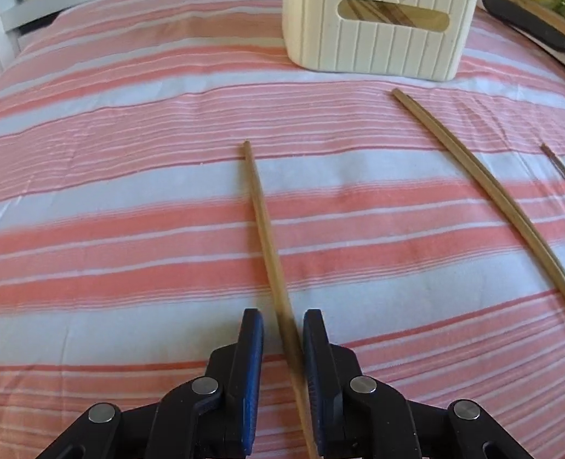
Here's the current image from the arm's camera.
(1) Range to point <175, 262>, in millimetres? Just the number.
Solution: 143
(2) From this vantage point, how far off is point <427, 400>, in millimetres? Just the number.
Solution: 108
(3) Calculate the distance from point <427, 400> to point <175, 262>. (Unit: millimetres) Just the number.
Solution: 118
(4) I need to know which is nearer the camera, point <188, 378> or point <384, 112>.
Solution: point <188, 378>
